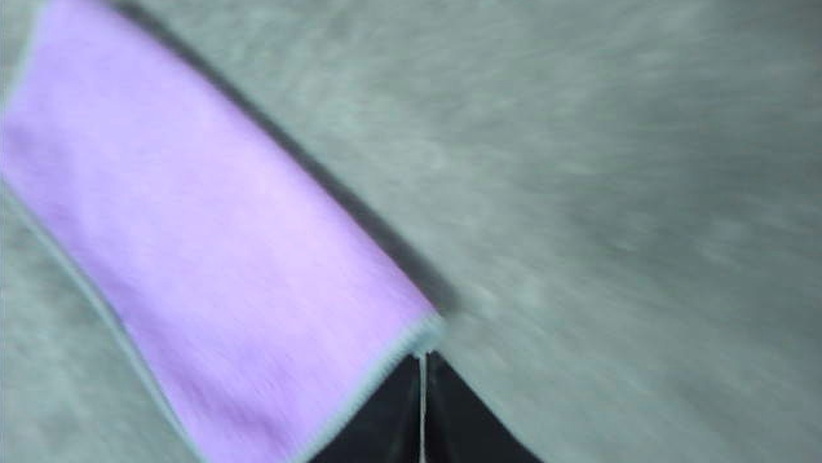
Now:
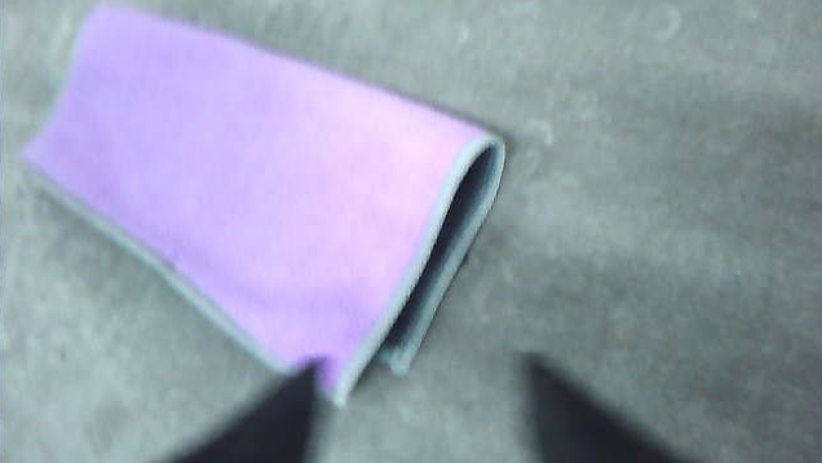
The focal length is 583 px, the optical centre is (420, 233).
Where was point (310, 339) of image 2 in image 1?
[235, 450]
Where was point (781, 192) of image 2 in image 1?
[667, 447]
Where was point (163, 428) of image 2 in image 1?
[108, 452]
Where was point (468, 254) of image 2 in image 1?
hidden
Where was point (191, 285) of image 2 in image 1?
[138, 349]
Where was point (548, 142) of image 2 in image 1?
[487, 315]
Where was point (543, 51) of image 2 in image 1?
[507, 214]
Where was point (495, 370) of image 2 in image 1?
out of view
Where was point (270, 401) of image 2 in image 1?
on the gripper
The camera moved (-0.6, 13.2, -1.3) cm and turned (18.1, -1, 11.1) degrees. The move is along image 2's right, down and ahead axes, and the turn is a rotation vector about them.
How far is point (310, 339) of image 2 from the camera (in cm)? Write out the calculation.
In image 1: (235, 450)
Lens distortion: small
Corrected for the turn = (235, 450) rotated by (-18.1, 1, -11.1) degrees = (283, 735)
Disparity in y = 735 - 339 = 396 px
Pixels from centre = 735 - 233 = 502 px
Depth = (focal length * move down - pixels from centre * move ahead) / disparity = (583 * 13.2 - 502 * (-1.3)) / 396 = (7695.6 - (-652.6)) / 396 = 8348.2 / 396 = 21.1 cm
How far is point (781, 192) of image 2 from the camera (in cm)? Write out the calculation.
In image 1: (667, 447)
Lens distortion: small
Corrected for the turn = (667, 447) rotated by (-18.1, 1, -11.1) degrees = (788, 626)
Disparity in y = 626 - 192 = 434 px
Pixels from centre = 626 - 233 = 393 px
Depth = (focal length * move down - pixels from centre * move ahead) / disparity = (583 * 13.2 - 393 * (-1.3)) / 434 = (7695.6 - (-510.9)) / 434 = 8206.5 / 434 = 18.9 cm
